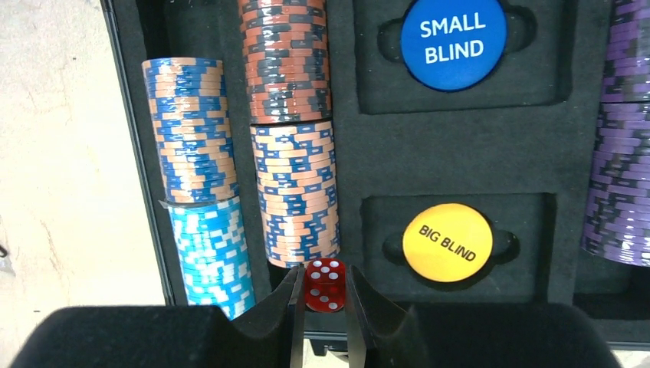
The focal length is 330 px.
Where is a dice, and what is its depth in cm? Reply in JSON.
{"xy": [326, 268], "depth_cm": 14.2}
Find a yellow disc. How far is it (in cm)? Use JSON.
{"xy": [448, 234], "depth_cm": 18.2}
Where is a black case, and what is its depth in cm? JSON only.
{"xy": [486, 146], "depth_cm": 15.1}
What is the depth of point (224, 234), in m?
0.170
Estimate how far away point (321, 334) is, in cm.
19.0
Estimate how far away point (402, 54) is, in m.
0.163
